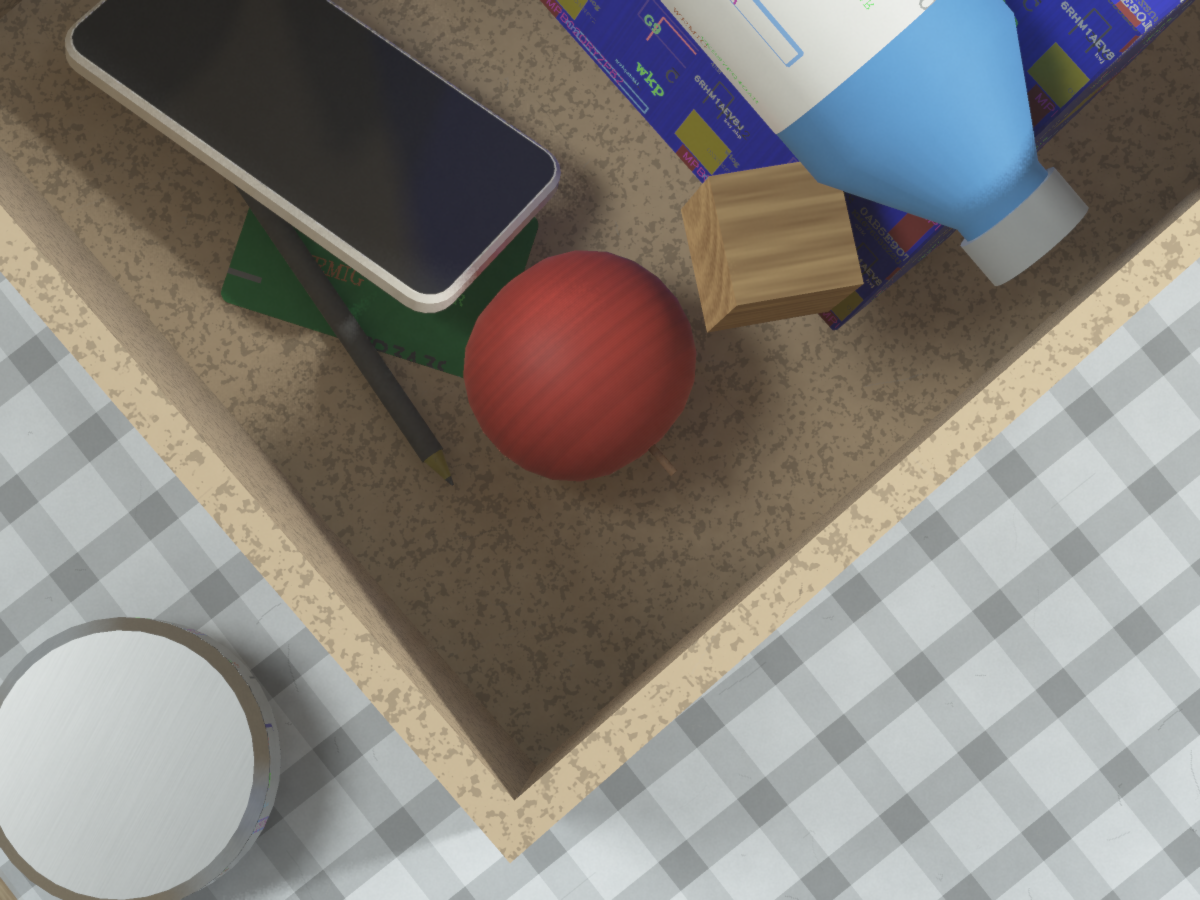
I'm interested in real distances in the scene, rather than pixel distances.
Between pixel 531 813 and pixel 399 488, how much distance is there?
0.238m

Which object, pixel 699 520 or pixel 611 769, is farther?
pixel 699 520

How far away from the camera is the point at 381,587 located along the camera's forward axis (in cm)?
78.4

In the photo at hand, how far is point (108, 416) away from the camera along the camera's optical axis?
0.792m

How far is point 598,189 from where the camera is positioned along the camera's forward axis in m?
0.796

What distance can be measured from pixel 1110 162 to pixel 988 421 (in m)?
0.250

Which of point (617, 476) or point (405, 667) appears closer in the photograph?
point (405, 667)

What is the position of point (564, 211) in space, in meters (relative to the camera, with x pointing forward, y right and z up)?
(0.795, -0.011, 0.073)

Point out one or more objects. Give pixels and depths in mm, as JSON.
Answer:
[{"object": "can", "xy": [133, 761], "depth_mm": 748}, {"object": "phone", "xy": [326, 132], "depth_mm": 764}]

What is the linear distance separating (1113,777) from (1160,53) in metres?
0.222

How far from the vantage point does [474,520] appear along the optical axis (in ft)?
2.581

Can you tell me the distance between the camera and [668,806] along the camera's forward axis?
2.567ft

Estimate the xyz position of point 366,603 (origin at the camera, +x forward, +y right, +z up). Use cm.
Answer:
(64.5, -5.8, -3.8)

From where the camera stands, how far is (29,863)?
0.746 meters

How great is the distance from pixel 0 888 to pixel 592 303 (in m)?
0.990

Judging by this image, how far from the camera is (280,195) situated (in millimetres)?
751

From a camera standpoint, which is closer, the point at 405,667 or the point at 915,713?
the point at 405,667

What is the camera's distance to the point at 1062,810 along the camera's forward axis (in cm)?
78.3
